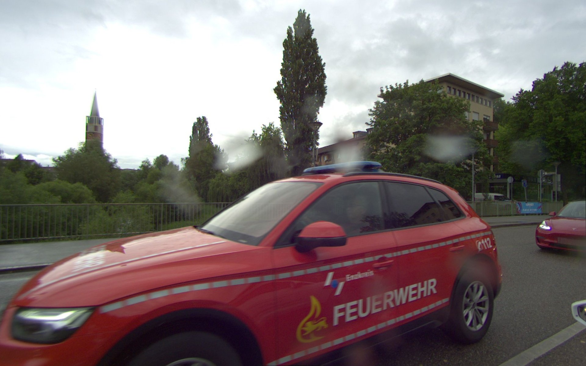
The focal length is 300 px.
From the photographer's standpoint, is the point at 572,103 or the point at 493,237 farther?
the point at 572,103

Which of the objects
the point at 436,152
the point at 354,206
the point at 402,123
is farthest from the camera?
the point at 402,123

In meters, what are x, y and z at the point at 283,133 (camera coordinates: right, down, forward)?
(-2.28, -9.65, 57.78)

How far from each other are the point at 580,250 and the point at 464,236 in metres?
7.20

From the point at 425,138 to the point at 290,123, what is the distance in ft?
95.9

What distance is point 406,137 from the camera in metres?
30.3

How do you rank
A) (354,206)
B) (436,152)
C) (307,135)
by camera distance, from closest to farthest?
(354,206) < (436,152) < (307,135)

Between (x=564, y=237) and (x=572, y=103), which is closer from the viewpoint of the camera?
(x=564, y=237)

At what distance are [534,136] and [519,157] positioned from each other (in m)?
3.54

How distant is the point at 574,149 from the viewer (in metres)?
30.9

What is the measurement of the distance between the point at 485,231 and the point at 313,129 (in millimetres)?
10614

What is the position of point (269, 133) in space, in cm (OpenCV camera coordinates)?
(-550, -1084, 6548)

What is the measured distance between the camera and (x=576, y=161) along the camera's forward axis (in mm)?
32855

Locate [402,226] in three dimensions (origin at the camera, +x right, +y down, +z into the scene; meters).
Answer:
(1.04, 0.39, 2.93)

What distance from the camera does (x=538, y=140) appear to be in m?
31.6

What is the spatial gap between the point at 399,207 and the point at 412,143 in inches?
1195

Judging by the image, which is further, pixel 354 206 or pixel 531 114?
pixel 531 114

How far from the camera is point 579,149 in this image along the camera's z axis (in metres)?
30.0

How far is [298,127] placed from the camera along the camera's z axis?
53.5m

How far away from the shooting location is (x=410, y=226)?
269cm

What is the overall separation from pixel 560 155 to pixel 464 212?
46.0m

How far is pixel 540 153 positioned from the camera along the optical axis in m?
32.0

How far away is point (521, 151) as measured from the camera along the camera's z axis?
33223mm
